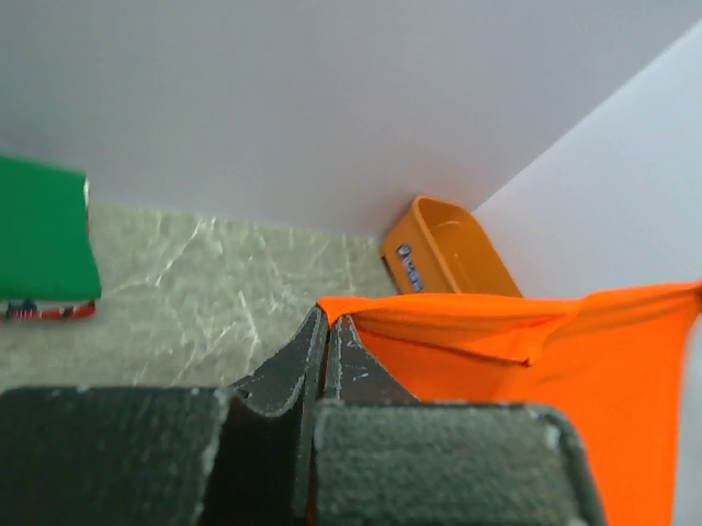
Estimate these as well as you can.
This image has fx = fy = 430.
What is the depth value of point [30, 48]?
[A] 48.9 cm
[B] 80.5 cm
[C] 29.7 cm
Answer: [A]
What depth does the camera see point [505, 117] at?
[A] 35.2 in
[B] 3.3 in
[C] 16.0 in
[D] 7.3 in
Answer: [A]
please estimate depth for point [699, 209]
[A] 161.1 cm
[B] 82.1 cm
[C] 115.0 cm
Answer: [B]
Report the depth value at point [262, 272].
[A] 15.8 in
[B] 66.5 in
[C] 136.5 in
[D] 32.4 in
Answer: [D]
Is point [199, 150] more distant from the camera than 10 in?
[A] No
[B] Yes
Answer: [B]
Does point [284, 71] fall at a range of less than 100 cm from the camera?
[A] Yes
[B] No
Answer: [A]
